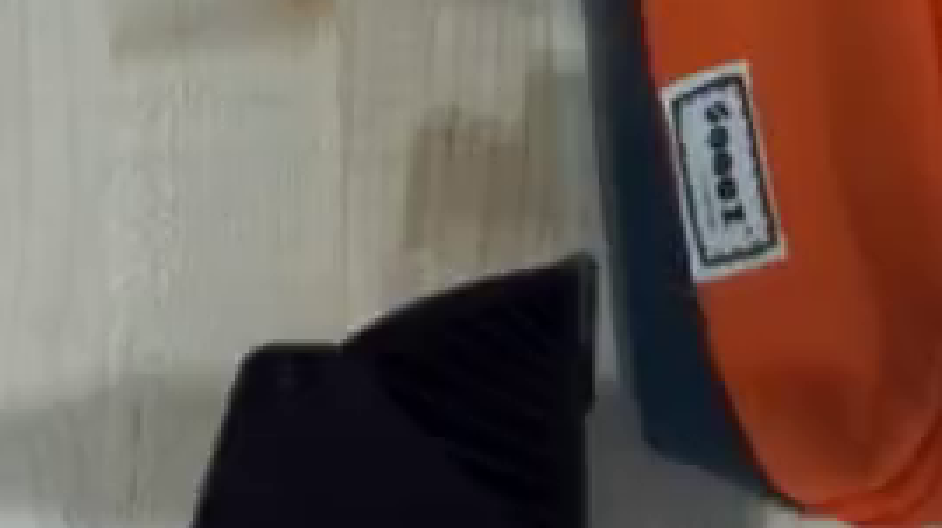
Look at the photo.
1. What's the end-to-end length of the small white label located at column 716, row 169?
3.6 centimeters.
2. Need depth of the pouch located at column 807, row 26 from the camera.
20.8 centimeters.
